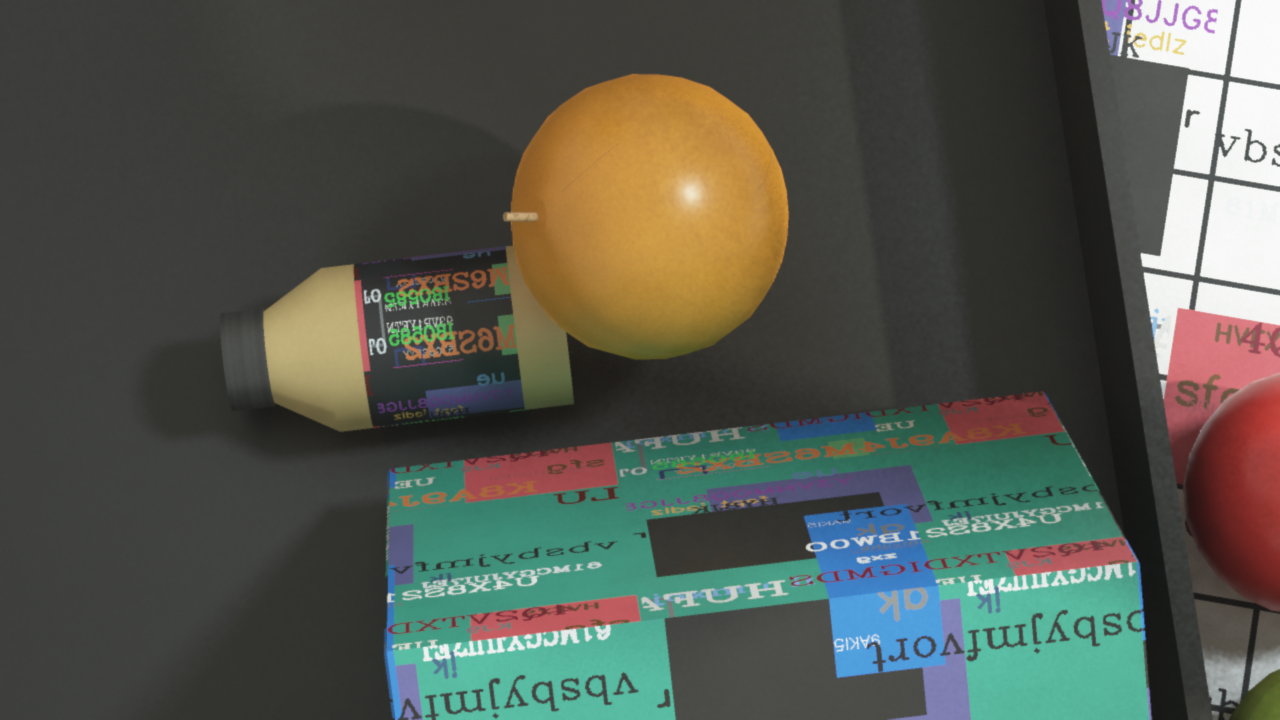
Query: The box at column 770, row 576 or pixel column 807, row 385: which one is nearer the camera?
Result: The box at column 770, row 576
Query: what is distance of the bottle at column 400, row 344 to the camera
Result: Approx. 1.19 m
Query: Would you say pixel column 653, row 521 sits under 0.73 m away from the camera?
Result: Nope
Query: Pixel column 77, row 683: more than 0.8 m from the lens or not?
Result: Yep
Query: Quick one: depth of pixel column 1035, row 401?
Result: Approx. 1.19 m
